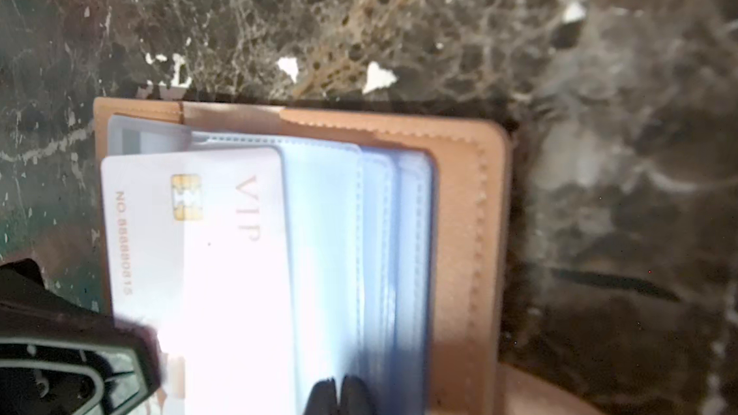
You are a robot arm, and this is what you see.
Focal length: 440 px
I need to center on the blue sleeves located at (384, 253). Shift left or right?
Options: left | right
right
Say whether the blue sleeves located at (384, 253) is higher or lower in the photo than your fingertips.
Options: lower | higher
higher
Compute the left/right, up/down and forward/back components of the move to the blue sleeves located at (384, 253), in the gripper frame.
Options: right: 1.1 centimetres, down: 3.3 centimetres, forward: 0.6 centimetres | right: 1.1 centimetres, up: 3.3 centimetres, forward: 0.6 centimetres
right: 1.1 centimetres, up: 3.3 centimetres, forward: 0.6 centimetres
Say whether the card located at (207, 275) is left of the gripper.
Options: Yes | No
Yes
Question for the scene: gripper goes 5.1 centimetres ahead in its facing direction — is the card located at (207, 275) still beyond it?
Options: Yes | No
No
